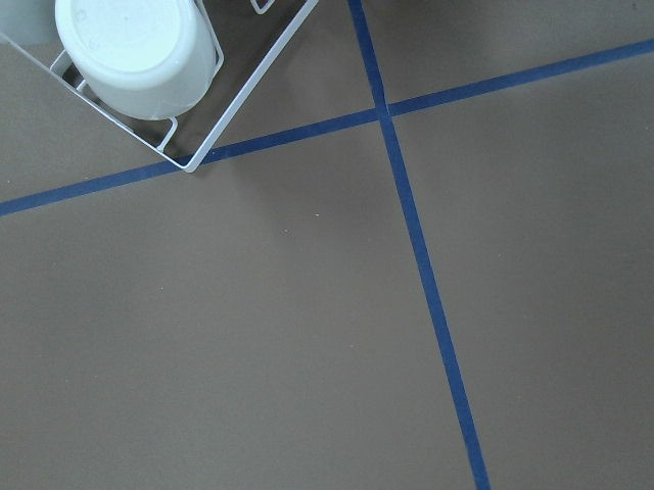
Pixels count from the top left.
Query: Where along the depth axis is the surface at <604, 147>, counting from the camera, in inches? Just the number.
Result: 14.0
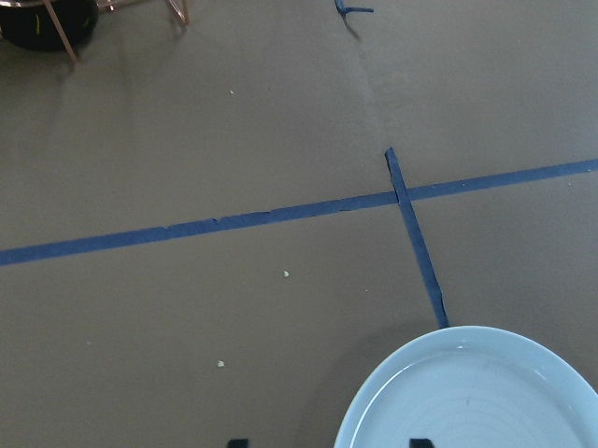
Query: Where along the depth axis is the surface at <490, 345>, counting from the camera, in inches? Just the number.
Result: 11.2
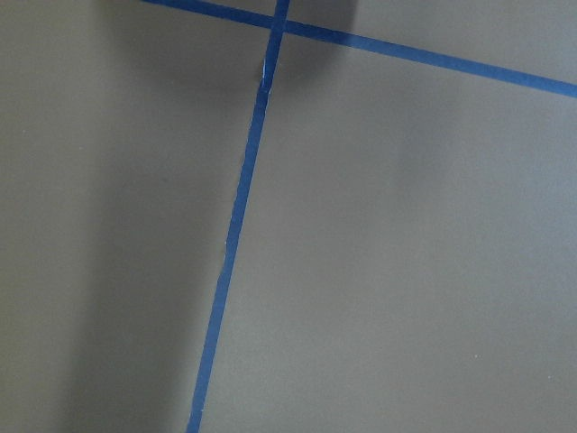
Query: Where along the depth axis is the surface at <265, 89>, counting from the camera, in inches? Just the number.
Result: 13.2
